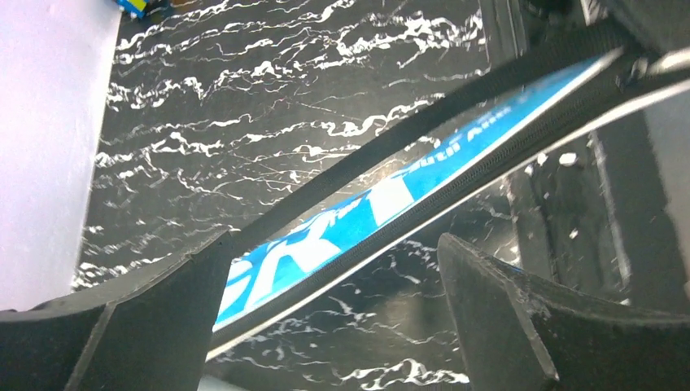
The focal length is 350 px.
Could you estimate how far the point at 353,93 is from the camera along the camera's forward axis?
53.0cm

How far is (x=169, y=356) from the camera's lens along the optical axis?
9.8 cm

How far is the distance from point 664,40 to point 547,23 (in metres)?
0.372

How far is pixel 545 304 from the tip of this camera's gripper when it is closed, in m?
0.087

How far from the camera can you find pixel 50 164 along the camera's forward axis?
0.595 meters

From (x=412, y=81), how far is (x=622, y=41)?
0.352 m

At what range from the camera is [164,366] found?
0.095 metres

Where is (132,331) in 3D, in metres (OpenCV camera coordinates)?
(-0.047, 0.030, 0.080)

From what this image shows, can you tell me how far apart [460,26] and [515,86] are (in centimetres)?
36.7

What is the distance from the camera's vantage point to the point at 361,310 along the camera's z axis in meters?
0.448

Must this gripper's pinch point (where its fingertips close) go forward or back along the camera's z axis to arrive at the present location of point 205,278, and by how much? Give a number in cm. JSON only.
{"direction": "back", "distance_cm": 2.7}

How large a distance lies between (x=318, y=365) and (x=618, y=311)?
42.5 cm

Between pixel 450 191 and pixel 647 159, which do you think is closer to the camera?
pixel 450 191

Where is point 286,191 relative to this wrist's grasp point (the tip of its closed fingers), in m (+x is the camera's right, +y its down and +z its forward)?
(-0.074, -0.030, 0.373)

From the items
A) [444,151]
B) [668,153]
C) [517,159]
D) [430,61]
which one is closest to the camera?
[517,159]

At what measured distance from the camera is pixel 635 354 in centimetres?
5.2

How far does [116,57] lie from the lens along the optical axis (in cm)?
72.0

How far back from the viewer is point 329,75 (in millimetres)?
550

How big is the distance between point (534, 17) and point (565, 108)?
14.93 inches

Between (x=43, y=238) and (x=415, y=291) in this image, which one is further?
(x=43, y=238)

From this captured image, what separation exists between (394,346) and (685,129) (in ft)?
1.353

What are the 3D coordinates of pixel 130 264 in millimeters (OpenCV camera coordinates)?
(-342, 107, 576)

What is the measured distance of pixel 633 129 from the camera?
40.5 cm

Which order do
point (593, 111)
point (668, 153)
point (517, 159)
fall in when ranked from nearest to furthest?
point (593, 111), point (517, 159), point (668, 153)

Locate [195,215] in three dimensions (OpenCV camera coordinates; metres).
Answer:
(-0.227, 0.026, 0.561)

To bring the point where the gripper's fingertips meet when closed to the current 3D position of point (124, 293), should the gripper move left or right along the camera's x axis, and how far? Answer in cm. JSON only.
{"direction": "left", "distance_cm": 4.9}

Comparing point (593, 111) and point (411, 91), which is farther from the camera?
point (411, 91)
